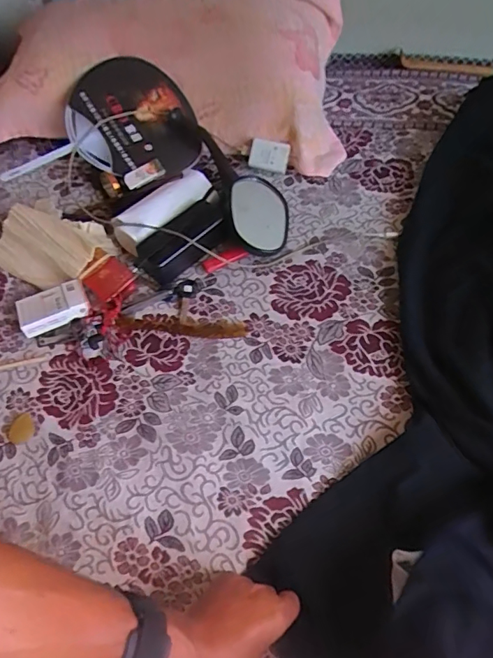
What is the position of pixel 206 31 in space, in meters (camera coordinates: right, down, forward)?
(-0.068, -0.504, 0.809)

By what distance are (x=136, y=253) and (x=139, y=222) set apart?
43 millimetres

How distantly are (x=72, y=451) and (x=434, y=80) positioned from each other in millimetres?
869

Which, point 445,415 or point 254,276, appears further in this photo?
point 254,276

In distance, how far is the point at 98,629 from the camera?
0.294 meters

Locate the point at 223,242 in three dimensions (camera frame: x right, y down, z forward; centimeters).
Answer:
(-3.4, -12.7, 70.1)

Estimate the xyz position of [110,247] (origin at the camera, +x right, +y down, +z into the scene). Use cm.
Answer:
(-19.9, -11.9, 70.2)

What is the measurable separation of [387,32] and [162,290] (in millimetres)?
665

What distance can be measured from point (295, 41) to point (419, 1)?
281 mm

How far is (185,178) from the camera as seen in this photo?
0.715m

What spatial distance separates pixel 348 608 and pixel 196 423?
0.246 meters

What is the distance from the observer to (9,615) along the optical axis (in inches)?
9.88

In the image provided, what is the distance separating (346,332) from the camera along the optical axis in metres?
0.628

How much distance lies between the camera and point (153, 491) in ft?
1.734

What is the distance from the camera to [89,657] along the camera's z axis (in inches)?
11.50

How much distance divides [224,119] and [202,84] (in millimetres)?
63

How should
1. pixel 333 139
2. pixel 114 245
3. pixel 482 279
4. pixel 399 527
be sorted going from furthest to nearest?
1. pixel 333 139
2. pixel 114 245
3. pixel 482 279
4. pixel 399 527

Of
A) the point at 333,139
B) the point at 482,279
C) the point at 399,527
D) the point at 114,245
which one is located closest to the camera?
the point at 399,527

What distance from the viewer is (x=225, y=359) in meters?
0.610

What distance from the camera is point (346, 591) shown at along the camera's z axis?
0.475m

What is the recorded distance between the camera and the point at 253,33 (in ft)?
2.473

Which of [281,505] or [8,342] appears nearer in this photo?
[281,505]
